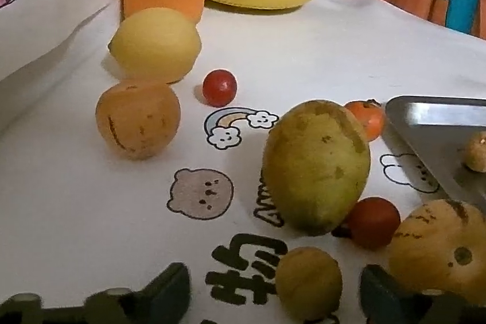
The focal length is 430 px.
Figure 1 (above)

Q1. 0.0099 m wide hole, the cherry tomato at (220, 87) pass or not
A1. No.

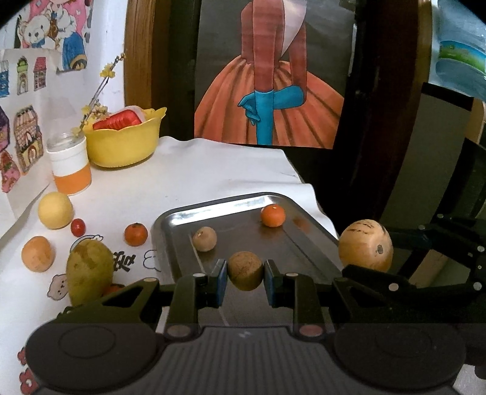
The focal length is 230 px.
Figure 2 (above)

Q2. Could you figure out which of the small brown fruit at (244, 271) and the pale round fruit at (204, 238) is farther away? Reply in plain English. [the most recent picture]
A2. In terms of distance to the camera, between the small brown fruit at (244, 271) and the pale round fruit at (204, 238) the larger belongs to the pale round fruit.

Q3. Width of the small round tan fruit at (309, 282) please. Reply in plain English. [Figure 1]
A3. To grasp the small round tan fruit at (309, 282), the gripper must open about 0.026 m.

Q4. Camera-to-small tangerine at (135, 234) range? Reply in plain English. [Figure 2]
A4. The z-distance from the camera to the small tangerine at (135, 234) is 0.248 m.

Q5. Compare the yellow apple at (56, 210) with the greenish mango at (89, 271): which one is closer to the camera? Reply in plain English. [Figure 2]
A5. Of the yellow apple at (56, 210) and the greenish mango at (89, 271), the lower depth value goes to the greenish mango.

